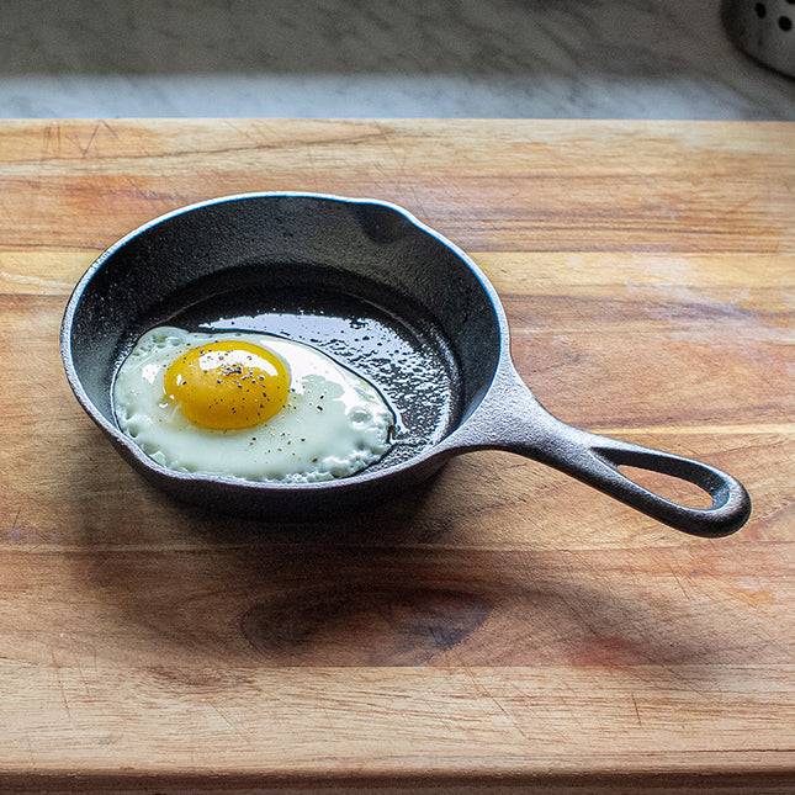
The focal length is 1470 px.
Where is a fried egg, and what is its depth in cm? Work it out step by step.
Location: (249, 408)
Endpoints: (114, 383), (392, 433)
Size in the image = sqrt((392 - 114)^2 + (433 - 383)^2) = 282 px
Actual size: about 10.6 cm
Depth = focal length * actual size / size in the image = 1470 * 10.6 / 282 = 55.3 cm
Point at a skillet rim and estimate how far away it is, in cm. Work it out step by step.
Location: (242, 483)
Endpoints: (64, 369), (508, 343)
Size in the image = sqrt((508 - 64)^2 + (369 - 343)^2) = 445 px
Actual size: about 15.1 cm
Depth = focal length * actual size / size in the image = 1470 * 15.1 / 445 = 49.9 cm
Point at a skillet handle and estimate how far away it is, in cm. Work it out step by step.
Location: (605, 462)
Endpoints: (480, 408), (746, 519)
Size in the image = sqrt((746 - 480)^2 + (519 - 408)^2) = 288 px
Actual size: about 9.7 cm
Depth = focal length * actual size / size in the image = 1470 * 9.7 / 288 = 49.5 cm
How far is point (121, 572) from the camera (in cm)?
52.0
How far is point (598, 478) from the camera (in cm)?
49.1
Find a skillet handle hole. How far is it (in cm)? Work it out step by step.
Location: (668, 486)
Endpoints: (618, 467), (711, 503)
Size in the image = sqrt((711 - 618)^2 + (503 - 467)^2) = 100 px
Actual size: about 3.8 cm
Depth = focal length * actual size / size in the image = 1470 * 3.8 / 100 = 55.9 cm
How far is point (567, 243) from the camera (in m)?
0.651
